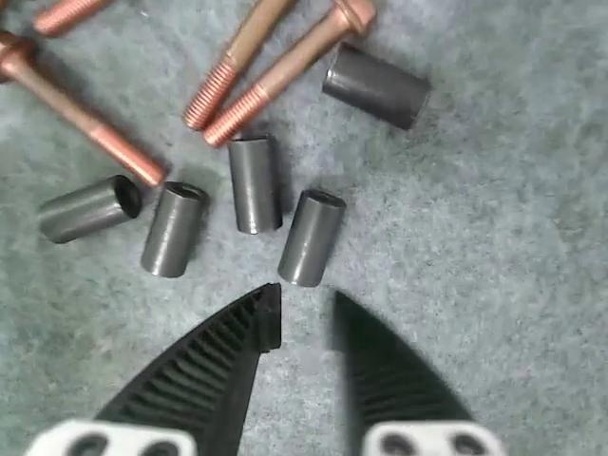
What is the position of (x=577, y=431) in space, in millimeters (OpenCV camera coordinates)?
(119, 92, 193)

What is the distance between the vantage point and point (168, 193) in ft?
0.52

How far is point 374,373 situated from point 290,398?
11.6cm

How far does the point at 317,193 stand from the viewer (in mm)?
165

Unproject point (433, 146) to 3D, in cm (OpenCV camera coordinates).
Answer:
(4.5, -3.1, 16.2)

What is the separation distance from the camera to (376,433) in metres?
0.07

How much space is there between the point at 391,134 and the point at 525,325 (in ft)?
0.32

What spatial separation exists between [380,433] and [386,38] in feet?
0.43

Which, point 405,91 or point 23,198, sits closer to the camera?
point 405,91

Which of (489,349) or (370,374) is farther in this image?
(489,349)

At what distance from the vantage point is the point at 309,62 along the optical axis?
0.485 feet

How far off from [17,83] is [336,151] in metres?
0.12

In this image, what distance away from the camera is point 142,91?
0.534 feet

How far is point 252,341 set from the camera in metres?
0.11

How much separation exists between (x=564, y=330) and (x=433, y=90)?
0.11m

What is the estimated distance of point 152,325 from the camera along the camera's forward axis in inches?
7.47

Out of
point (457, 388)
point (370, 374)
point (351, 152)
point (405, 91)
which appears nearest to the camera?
point (370, 374)

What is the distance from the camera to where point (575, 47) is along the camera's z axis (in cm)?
15.0

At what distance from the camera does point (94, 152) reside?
0.557 ft

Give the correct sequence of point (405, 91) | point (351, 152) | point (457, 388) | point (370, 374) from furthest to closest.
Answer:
point (457, 388)
point (351, 152)
point (405, 91)
point (370, 374)

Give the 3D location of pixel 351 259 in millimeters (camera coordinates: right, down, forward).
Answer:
(16, 13, 176)

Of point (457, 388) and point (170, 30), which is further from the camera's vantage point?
point (457, 388)

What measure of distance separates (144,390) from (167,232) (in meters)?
0.08
